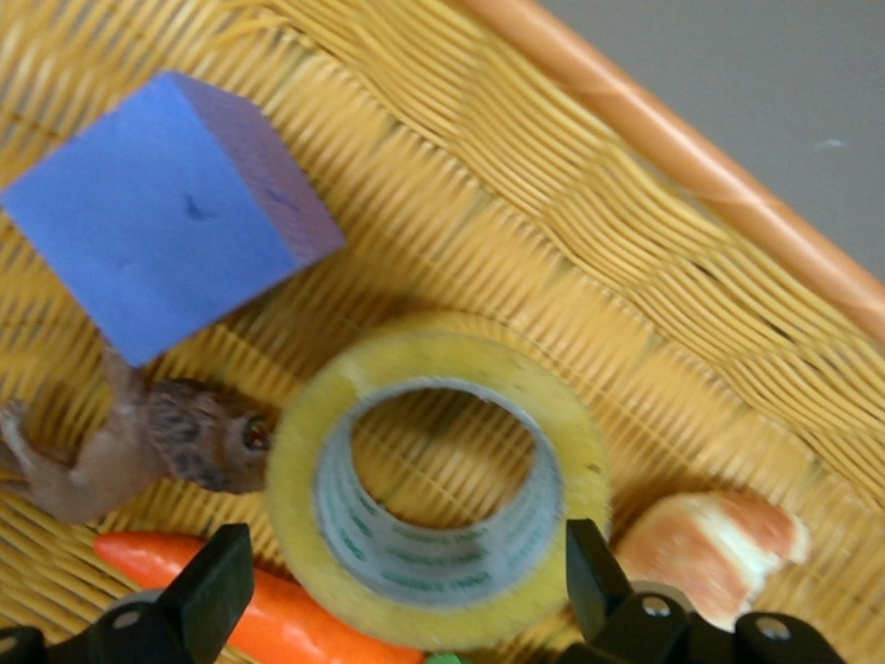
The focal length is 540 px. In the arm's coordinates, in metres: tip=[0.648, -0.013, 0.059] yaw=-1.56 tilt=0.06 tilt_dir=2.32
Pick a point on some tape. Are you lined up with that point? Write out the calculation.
Tape: at (436, 477)
Going straight down, the gripper lands at: (424, 458)
Offset right in the image: about 0.005 m
Offset up in the image: about -0.008 m
Image right, in the arm's axes = (cos(yaw), sin(yaw)) = (cos(-1.56), sin(-1.56)) = (0.011, -1.000)
Image up, in the arm's axes = (-sin(yaw), cos(yaw)) = (1.000, 0.011)
Move = offset right * image right + offset up * image up = 0.005 * (0.011, -1.000) + (-0.008) * (1.000, 0.011) = (-0.008, -0.005) m
Target = tip + move = (0.648, -0.013) + (-0.008, -0.005) = (0.640, -0.018) m
Distance to move = sqrt((-0.008)^2 + (-0.005)^2) = 0.009 m
Lined up (within 0.02 m)? 0.009 < 0.02, so yes
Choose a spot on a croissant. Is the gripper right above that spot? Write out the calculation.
Croissant: at (712, 544)
Going straight down, the gripper lands at: (424, 458)
Offset right in the image: about 0.104 m
Offset up in the image: about -0.018 m
Image right, in the arm's axes = (cos(yaw), sin(yaw)) = (cos(-1.56), sin(-1.56)) = (0.011, -1.000)
Image up, in the arm's axes = (-sin(yaw), cos(yaw)) = (1.000, 0.011)
Move = offset right * image right + offset up * image up = 0.104 * (0.011, -1.000) + (-0.018) * (1.000, 0.011) = (-0.017, -0.104) m
Target = tip + move = (0.648, -0.013) + (-0.017, -0.104) = (0.631, -0.117) m
Distance to move = sqrt((-0.017)^2 + (-0.104)^2) = 0.105 m
Lined up (within 0.02 m)? 0.105 >= 0.02, so no
